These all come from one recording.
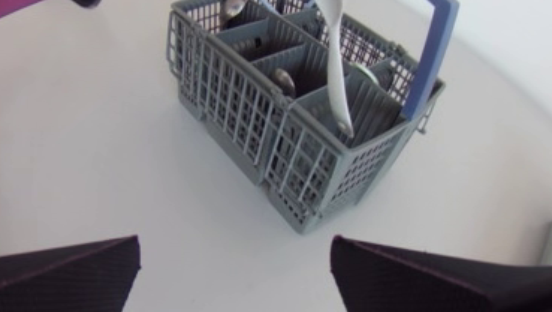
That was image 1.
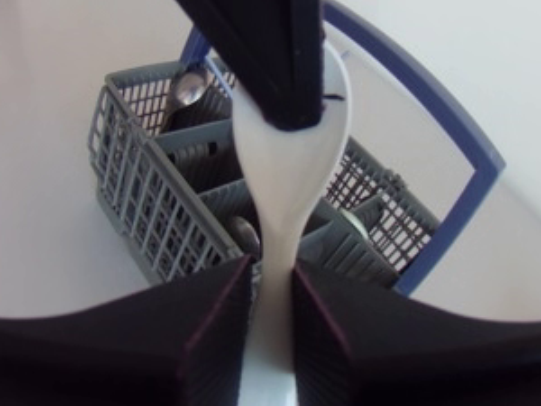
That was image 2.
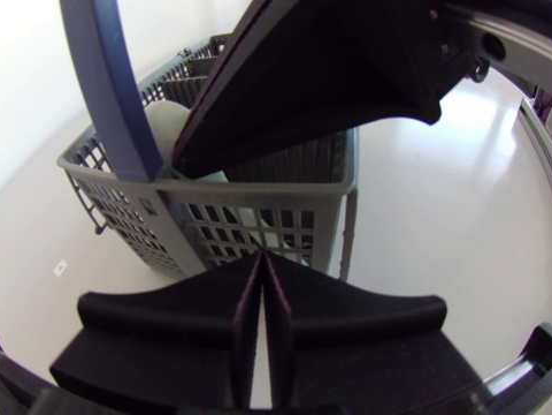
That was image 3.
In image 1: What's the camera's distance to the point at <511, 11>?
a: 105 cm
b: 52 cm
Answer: b
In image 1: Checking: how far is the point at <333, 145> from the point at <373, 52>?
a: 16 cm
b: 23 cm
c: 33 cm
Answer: a
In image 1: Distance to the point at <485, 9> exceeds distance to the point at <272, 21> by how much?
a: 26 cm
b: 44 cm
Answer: a
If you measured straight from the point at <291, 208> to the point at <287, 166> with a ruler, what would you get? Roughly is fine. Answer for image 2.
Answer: 1 cm.
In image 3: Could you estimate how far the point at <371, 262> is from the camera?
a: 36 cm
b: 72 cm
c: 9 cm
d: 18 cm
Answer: d
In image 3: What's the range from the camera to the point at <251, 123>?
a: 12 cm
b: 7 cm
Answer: b
